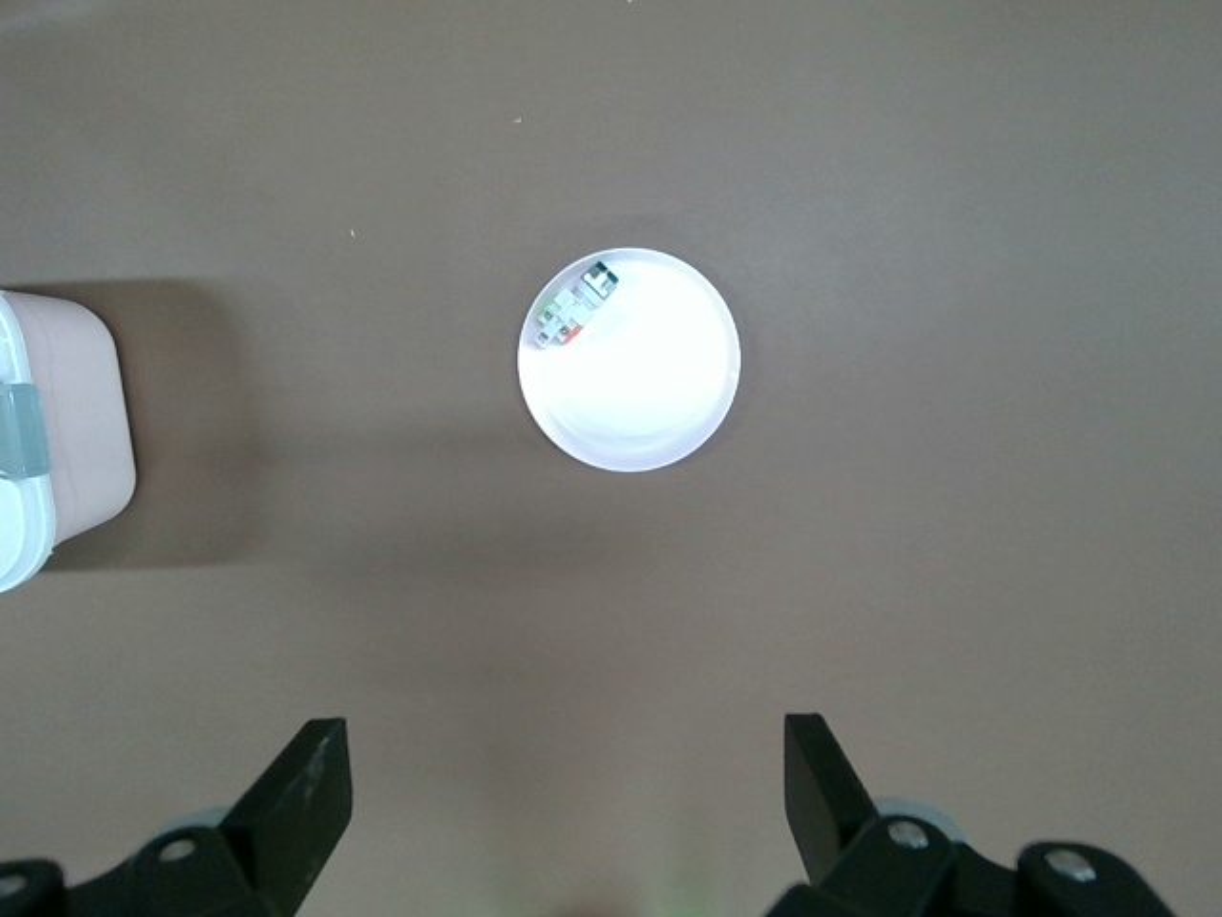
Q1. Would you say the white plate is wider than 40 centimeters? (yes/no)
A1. No.

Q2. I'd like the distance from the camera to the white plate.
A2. Somewhere near 63 centimeters.

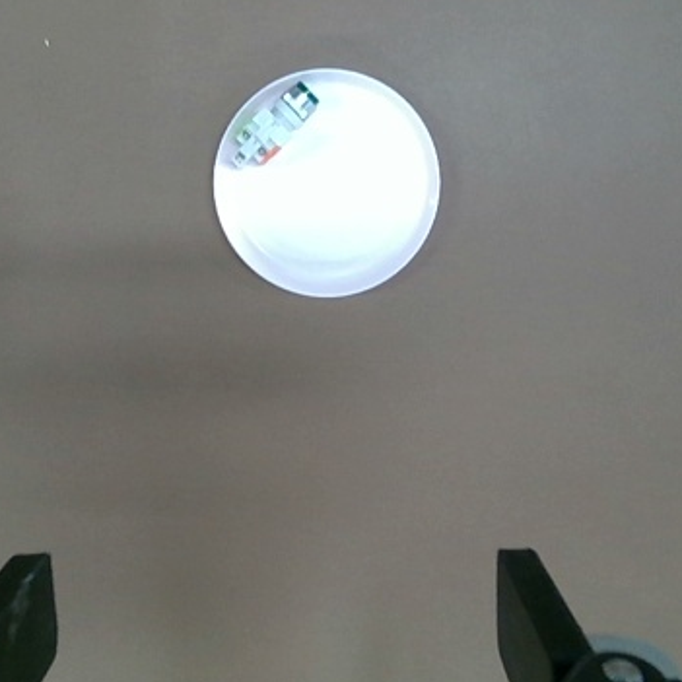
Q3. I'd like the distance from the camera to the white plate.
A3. Somewhere near 63 centimeters.

